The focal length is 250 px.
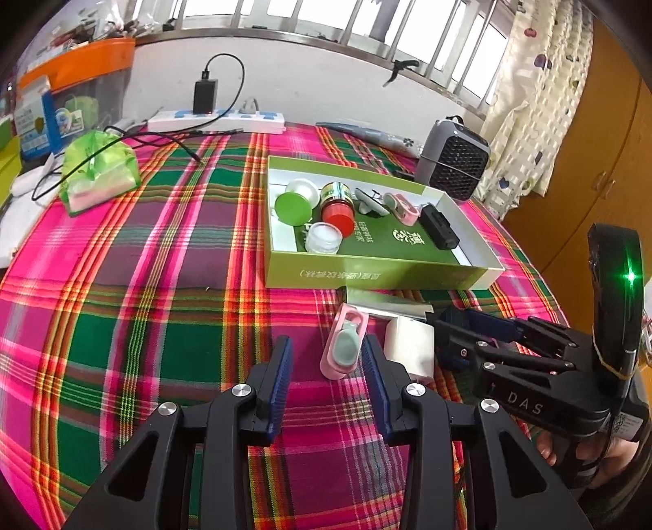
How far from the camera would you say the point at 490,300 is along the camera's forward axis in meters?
0.234

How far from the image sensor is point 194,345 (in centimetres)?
12.8

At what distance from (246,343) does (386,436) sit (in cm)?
10.0

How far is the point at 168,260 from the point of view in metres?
0.161

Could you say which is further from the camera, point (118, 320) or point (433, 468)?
point (118, 320)

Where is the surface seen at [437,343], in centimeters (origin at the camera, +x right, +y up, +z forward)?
(7.9, -4.7, 16.1)

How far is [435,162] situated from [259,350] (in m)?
0.342

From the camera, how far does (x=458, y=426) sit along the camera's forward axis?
0.062 meters

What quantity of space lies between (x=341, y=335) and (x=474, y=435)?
90 millimetres

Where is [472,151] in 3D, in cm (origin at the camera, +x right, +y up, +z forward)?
(22.5, 19.0, 29.9)

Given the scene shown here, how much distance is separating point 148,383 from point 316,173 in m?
0.246

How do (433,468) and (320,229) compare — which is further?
(320,229)

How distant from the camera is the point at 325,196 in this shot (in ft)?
0.719

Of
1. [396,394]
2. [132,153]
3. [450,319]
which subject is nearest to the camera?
[396,394]

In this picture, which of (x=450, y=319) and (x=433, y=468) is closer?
(x=433, y=468)

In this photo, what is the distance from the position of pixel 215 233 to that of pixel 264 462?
0.553 ft

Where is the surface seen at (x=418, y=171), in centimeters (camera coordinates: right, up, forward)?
(14.5, 16.5, 34.8)

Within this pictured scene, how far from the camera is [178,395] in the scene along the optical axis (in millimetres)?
107

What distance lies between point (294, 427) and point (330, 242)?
0.132 metres

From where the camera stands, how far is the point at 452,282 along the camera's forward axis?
0.693ft

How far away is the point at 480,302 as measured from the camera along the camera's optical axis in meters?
0.225

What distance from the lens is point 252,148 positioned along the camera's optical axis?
31.2cm

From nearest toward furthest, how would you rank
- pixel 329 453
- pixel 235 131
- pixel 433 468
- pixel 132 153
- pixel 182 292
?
1. pixel 433 468
2. pixel 329 453
3. pixel 182 292
4. pixel 132 153
5. pixel 235 131
